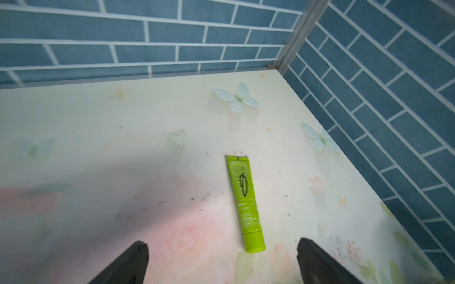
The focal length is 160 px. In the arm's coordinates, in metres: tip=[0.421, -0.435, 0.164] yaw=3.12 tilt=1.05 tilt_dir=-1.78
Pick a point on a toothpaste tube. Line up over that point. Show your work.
Toothpaste tube: at (243, 204)
Going straight down, the gripper lands at: (189, 249)
Gap right in the image ≈ 0.075 m
Gap up in the image ≈ 0.056 m
Image right, in the arm's axes = (cos(yaw), sin(yaw)) = (cos(3.12), sin(3.12)) = (-1.000, 0.022)
Image up, in the arm's axes = (-sin(yaw), cos(yaw)) = (-0.022, -1.000)
Move = gap right × image right + gap up × image up = 0.075 × (-1.000, 0.022) + 0.056 × (-0.022, -1.000) = (-0.076, -0.054) m
Goal = tip + move = (0.421, -0.435) + (-0.076, -0.054) = (0.345, -0.489) m
Distance to move = √((-0.076)² + (-0.054)²) = 0.093 m
Lined up before the move (within 0.02 m)? 0.093 ≥ 0.02, so no
